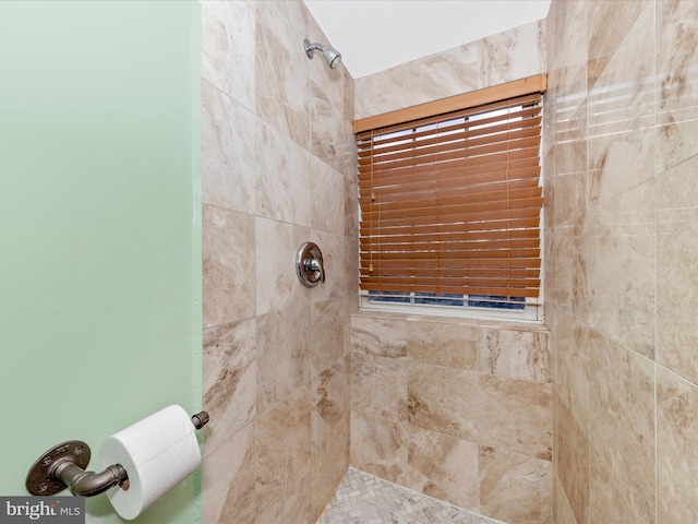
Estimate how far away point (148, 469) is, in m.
0.499
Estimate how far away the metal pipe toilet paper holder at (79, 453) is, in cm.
44.1
